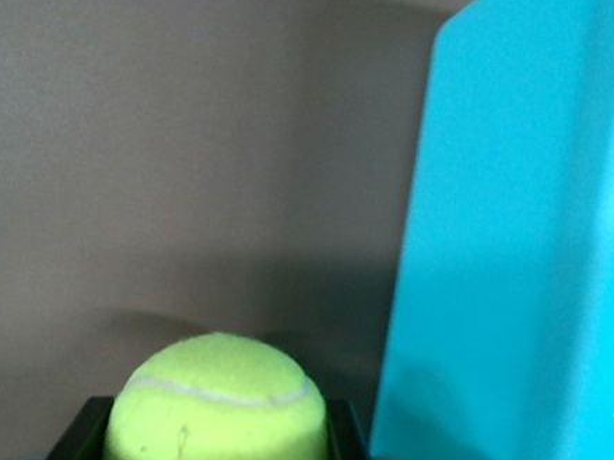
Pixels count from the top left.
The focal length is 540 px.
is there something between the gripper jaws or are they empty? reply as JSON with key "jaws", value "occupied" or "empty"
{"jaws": "occupied"}
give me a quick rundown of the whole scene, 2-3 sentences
A yellow-green tennis ball sits at the bottom of the frame between the black gripper jaws. A large, smooth bright blue object fills the right side. The rest is a plain grey-brown surface with soft shadows.
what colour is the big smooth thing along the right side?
bright blue
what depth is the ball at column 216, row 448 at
12.0cm
